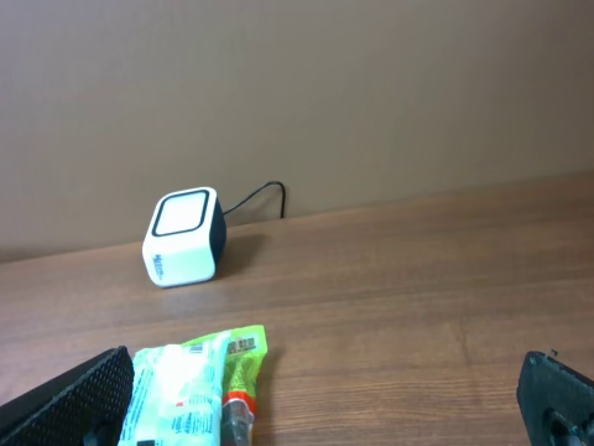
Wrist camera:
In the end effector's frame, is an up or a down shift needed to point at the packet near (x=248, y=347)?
down
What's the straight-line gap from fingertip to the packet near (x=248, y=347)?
27.1 centimeters
